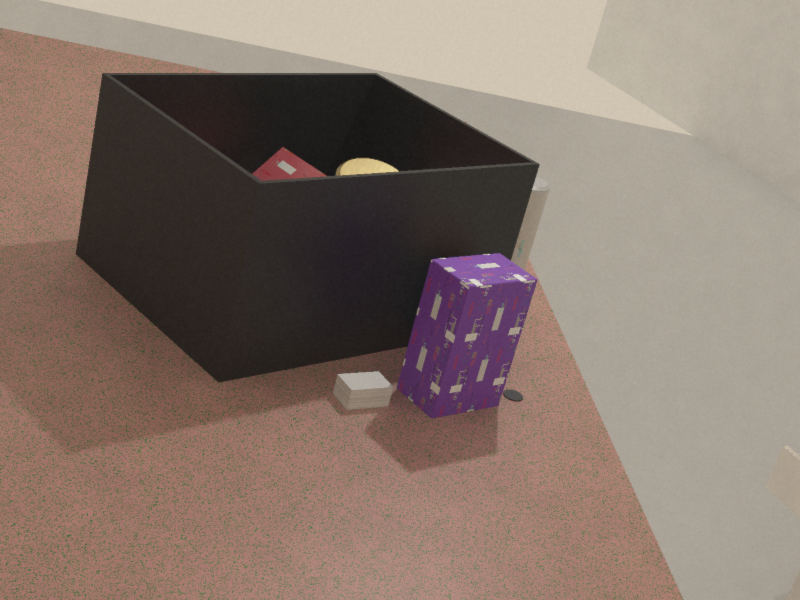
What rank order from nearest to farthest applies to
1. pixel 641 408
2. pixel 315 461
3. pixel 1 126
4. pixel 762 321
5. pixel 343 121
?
pixel 315 461 → pixel 343 121 → pixel 1 126 → pixel 641 408 → pixel 762 321

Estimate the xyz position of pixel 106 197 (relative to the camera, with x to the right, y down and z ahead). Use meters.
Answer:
(-0.325, -0.113, 1.455)

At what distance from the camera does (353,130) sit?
5.612 feet

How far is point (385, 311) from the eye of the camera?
145.5 centimetres

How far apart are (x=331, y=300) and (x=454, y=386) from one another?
0.158 m

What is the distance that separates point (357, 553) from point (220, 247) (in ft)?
1.152

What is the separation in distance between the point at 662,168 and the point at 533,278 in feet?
14.893

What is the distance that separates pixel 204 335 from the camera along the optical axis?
1343 millimetres

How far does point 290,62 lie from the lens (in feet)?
19.241

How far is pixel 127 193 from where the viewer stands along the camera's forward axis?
1.421 metres

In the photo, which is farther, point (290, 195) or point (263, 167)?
point (263, 167)

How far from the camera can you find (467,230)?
148.2 centimetres

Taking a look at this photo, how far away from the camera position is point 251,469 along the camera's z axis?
1.207m

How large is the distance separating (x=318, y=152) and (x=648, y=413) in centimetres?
210.5

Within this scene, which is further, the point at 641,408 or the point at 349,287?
the point at 641,408

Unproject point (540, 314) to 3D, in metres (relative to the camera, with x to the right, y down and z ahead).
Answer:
(0.180, 0.019, 1.683)

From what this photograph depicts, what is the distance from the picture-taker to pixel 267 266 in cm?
130.3

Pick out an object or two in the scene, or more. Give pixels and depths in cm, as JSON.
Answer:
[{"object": "box", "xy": [465, 333], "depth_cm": 133.8}]
